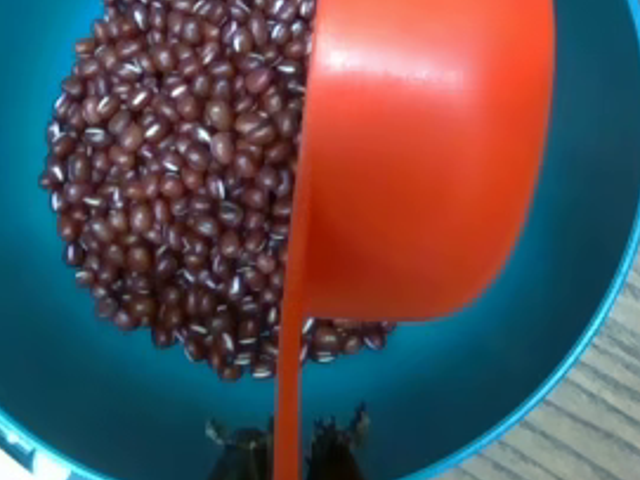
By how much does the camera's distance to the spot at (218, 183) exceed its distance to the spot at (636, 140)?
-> 4 cm.
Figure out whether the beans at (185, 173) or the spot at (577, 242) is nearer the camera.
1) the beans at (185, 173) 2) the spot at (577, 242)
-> 2
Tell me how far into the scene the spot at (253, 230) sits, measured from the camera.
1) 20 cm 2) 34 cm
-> 1
